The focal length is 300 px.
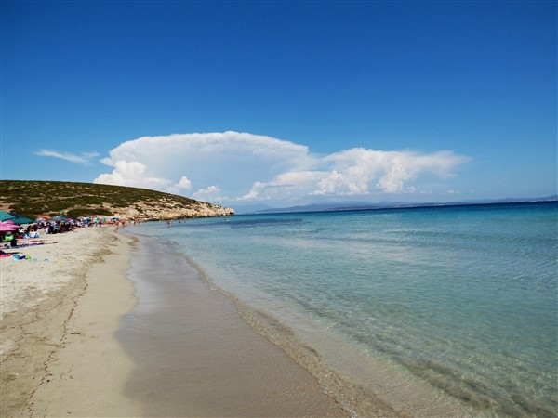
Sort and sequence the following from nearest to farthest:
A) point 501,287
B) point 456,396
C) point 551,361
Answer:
point 456,396, point 551,361, point 501,287

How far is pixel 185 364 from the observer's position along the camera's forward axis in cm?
639

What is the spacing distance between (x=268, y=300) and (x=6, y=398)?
7.93 metres

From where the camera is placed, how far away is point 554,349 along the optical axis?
725 cm

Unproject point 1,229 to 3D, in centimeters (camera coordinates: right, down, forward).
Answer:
(-2228, 168, 2417)

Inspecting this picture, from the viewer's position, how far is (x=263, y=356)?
689cm

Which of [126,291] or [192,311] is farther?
[126,291]

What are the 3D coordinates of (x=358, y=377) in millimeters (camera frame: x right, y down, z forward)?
(1606, 3409, 6082)

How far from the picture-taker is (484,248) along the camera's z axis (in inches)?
942

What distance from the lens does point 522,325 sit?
343 inches

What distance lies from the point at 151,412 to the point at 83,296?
8.36m

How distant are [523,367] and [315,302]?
614cm

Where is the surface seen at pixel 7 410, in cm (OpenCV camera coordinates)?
(-415, 308, 461)

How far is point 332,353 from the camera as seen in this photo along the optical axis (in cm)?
716

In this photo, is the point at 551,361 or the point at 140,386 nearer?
the point at 140,386

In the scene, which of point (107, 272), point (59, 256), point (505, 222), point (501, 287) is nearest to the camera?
point (501, 287)

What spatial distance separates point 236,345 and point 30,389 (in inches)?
156

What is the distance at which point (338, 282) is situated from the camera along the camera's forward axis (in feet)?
46.0

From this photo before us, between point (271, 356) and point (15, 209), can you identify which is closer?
point (271, 356)

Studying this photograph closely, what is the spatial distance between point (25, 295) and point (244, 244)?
22598 millimetres

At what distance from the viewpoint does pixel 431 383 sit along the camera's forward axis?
5.89 meters

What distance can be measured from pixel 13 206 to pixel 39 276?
80648mm

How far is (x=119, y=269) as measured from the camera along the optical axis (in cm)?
1792
